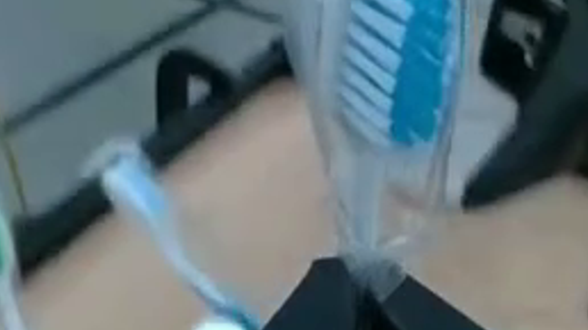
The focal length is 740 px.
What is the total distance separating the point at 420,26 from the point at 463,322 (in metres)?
0.039

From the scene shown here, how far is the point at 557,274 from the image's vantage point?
0.485 metres

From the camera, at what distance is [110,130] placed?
6.847ft

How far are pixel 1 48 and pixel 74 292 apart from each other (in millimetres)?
2195

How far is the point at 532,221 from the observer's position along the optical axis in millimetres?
527

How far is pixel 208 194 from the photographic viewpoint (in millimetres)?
524

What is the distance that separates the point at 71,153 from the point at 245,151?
152.0 centimetres

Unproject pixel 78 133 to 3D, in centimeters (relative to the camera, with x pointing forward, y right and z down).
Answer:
(206.4, -60.6, -9.0)

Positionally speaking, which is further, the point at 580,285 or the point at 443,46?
the point at 580,285

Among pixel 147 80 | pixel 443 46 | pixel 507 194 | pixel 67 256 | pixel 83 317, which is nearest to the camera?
pixel 443 46

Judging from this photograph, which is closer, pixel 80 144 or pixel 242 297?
pixel 242 297

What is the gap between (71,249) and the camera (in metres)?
0.467

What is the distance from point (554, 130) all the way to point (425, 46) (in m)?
0.147

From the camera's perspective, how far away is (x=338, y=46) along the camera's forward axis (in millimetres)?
100

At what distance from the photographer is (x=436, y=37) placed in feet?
0.320

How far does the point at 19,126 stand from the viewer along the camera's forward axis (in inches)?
81.08

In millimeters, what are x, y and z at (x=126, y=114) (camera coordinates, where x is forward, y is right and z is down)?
(2158, -492, -147)

